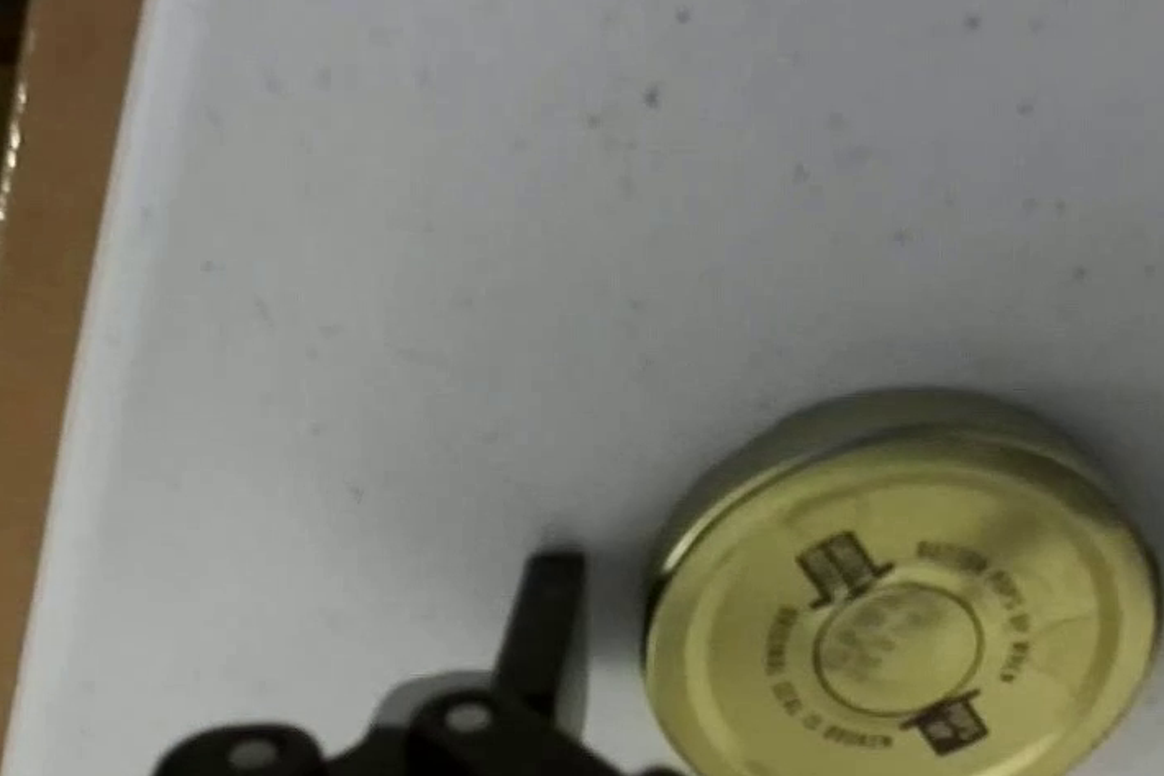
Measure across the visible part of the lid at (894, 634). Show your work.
True span ≈ 6.7 cm
Edge pixels: (650, 701), (1149, 566)
Span in the image = √((1149 - 650)² + (701 - 566)²) = 517 px
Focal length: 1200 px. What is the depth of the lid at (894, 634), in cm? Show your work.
Depth = focal length · true span / span in the image = 1200 · 6.7 / 517 = 15.6 cm
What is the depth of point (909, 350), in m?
0.147
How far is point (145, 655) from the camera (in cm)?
16.6
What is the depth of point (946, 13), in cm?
12.8
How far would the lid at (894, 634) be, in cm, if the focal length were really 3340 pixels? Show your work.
Depth = focal length · true span / span in the image = 3340 · 6.7 / 517 = 43.3 cm
